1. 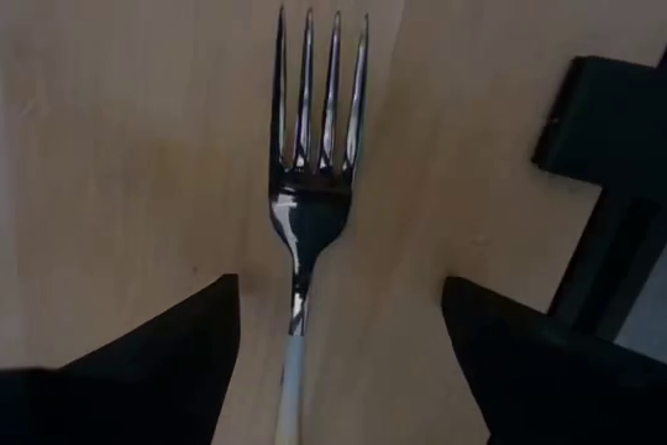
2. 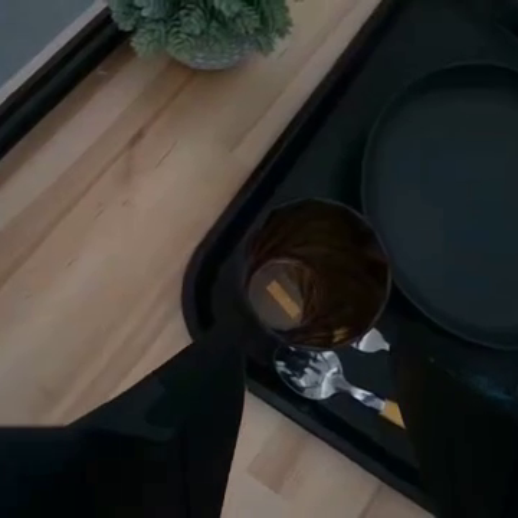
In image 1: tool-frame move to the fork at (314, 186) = Left by 1 cm, up by 3 cm and forward by 0 cm
